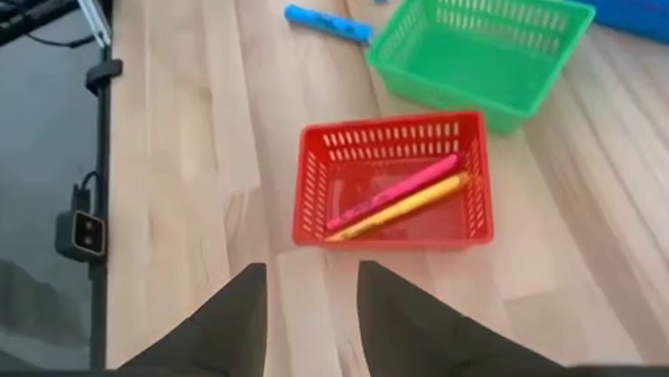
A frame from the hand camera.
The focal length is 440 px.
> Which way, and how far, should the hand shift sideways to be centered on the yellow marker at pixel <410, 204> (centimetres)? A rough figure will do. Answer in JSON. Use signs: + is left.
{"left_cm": -11}
